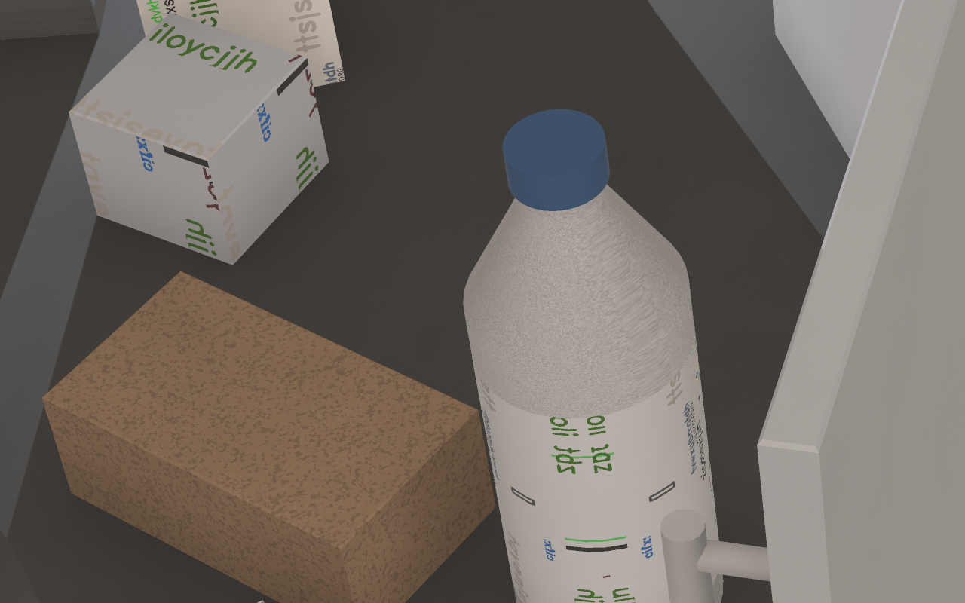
camera to the box at pixel x=206, y=133 distance pls
(in m) Format: JSON -> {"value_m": 1.206}
how far away is the bottle at pixel x=585, y=375 from the camera in this shot
(in m) Format: JSON -> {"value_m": 0.976}
Straight-line distance, the box at pixel x=206, y=133 to the bottle at pixel x=585, y=375? (in m) Format: JSON -> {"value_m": 0.277}
